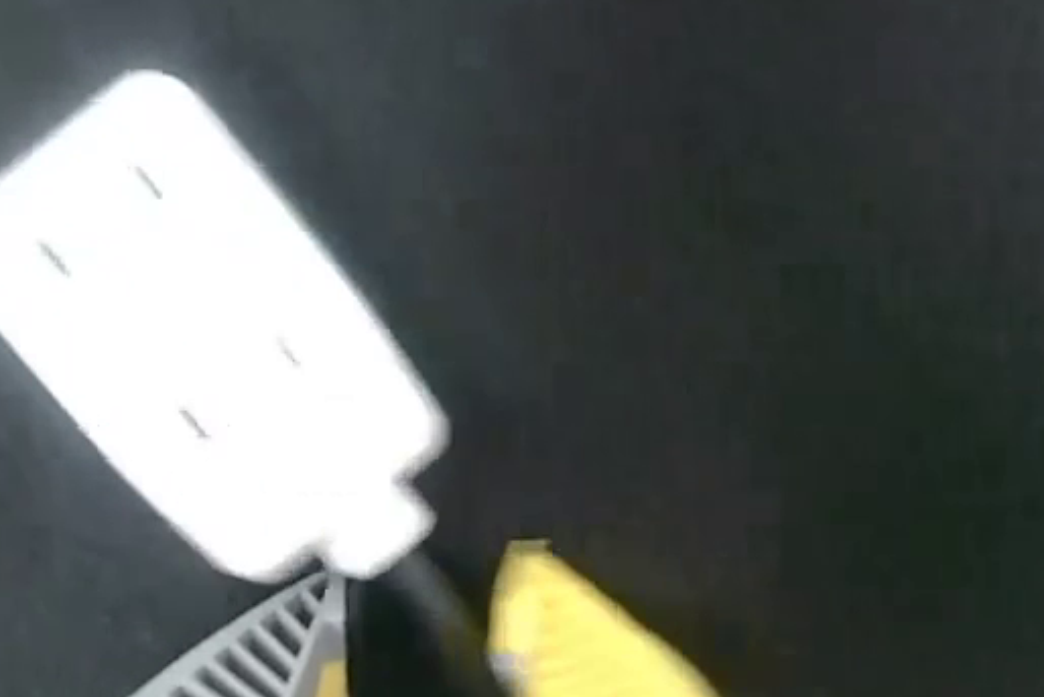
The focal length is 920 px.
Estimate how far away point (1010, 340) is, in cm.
10.1
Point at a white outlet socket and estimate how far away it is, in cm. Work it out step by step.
Location: (191, 330)
Endpoints: (98, 450), (328, 257)
Size in the image = √((328 − 98)² + (450 − 257)²) = 300 px
Actual size ≈ 2.8 cm
Distance from the camera = focal length × actual size ÷ size in the image = 920 × 2.8 ÷ 300 = 8.6 cm
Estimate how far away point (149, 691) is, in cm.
9.6
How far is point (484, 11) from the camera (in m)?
0.090
